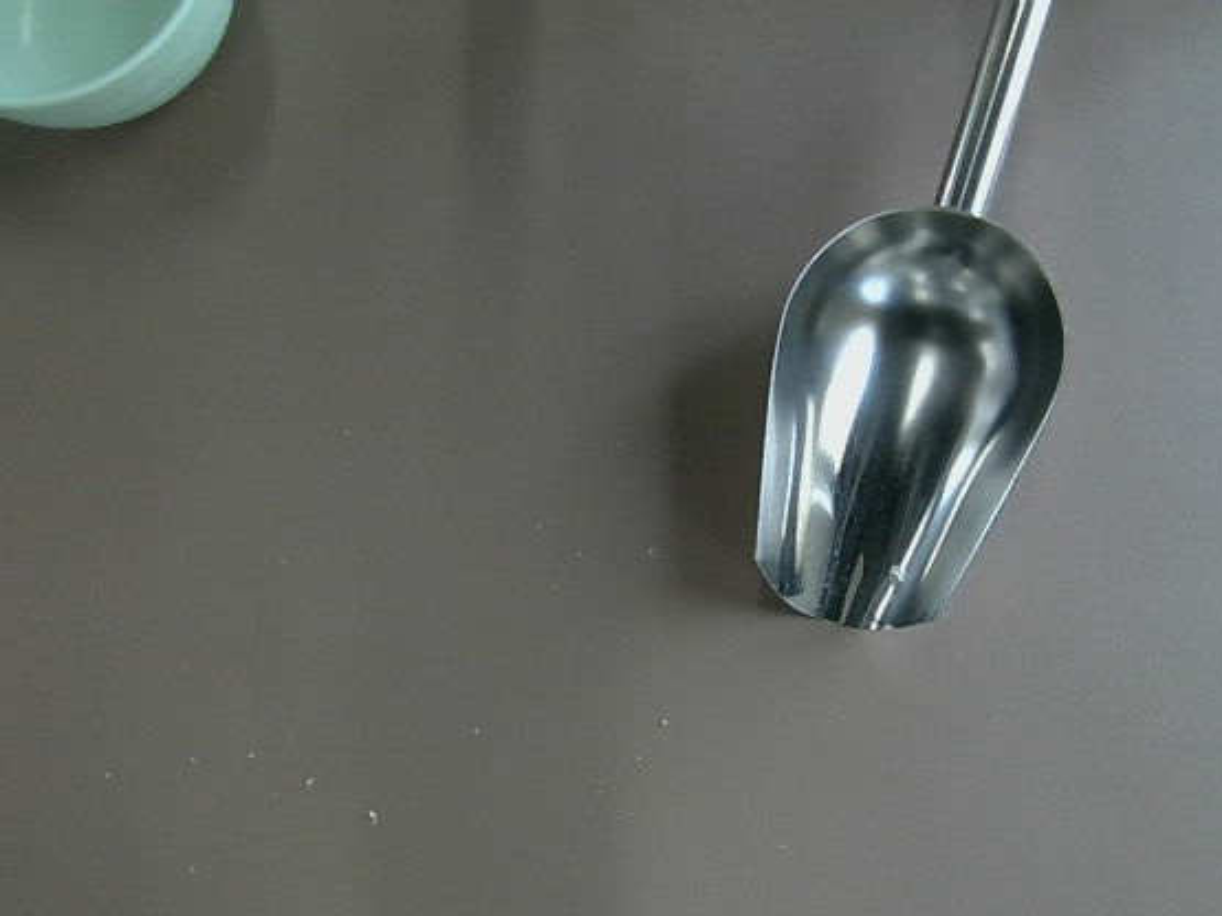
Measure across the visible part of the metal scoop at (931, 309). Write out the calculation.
Physical size ≈ 9.1 cm
Edges: (796, 283), (1062, 336)
Size in pixels = sqrt((1062 - 796)^2 + (336 - 283)^2) = 271 px
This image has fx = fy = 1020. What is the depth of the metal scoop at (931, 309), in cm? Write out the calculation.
Depth = focal length * physical size / size in pixels = 1020 * 9.1 / 271 = 34.3 cm
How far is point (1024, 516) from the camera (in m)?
0.380
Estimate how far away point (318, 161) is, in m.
0.402
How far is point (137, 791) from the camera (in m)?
0.380
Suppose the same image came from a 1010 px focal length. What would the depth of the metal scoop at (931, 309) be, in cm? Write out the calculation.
Depth = focal length * physical size / size in pixels = 1010 * 9.1 / 271 = 33.9 cm
